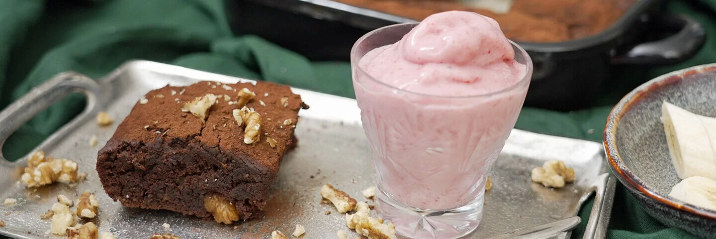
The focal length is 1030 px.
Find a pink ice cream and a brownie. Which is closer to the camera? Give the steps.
Pink ice cream: at (440, 107), depth ≈ 36.6 cm
Brownie: at (198, 150), depth ≈ 41.1 cm
Comparison: 36.6 < 41.1
Answer: pink ice cream
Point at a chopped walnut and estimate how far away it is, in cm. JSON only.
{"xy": [48, 171], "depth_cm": 44.3}
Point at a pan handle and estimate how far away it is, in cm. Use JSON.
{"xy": [667, 45], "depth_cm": 51.7}
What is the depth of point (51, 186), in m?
0.447
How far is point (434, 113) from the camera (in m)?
0.368
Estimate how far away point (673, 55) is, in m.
0.512
